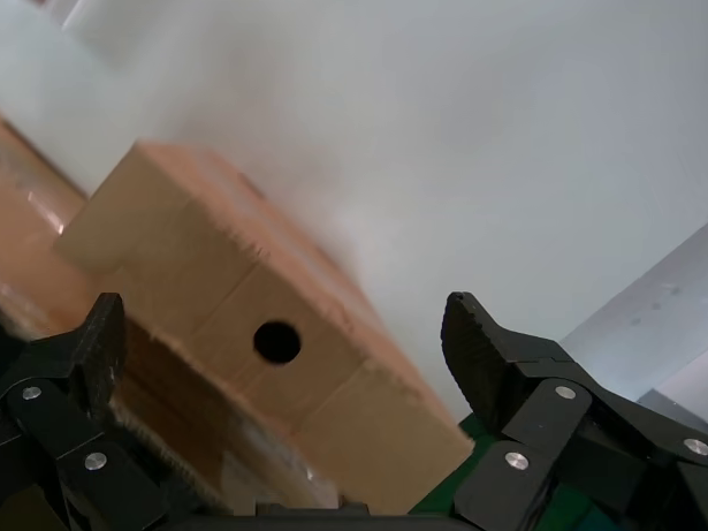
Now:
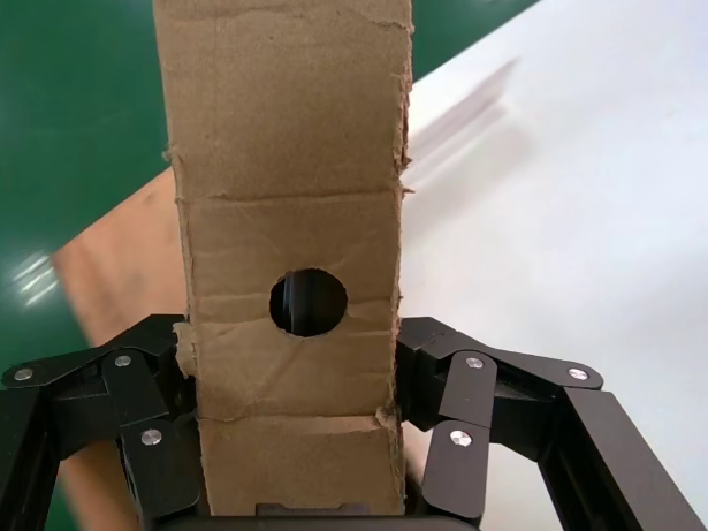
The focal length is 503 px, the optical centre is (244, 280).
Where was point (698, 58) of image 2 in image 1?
out of view
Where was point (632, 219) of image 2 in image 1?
out of view
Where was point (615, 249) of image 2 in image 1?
[411, 22]
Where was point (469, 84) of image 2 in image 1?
out of view
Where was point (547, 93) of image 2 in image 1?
out of view
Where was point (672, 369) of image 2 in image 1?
[499, 169]
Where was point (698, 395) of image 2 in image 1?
[528, 193]
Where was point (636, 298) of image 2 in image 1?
[446, 87]
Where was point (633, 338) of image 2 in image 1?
[451, 141]
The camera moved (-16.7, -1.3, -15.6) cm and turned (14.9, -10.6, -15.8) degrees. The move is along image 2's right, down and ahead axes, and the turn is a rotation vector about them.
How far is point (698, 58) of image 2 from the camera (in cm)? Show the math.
Same point in image 1: out of view, so can't triangulate
Depth ≈ 51.3 cm
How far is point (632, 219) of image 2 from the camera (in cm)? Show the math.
Same point in image 1: out of view, so can't triangulate
Depth ≈ 53.2 cm
